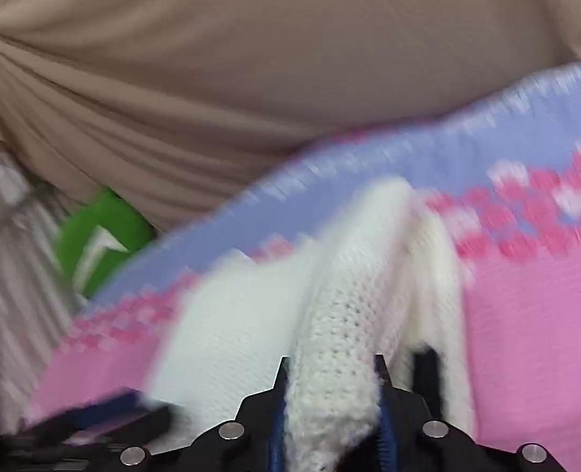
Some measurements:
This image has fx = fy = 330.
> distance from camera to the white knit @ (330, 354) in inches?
3.9 inches.
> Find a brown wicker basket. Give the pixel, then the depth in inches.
Not in view.
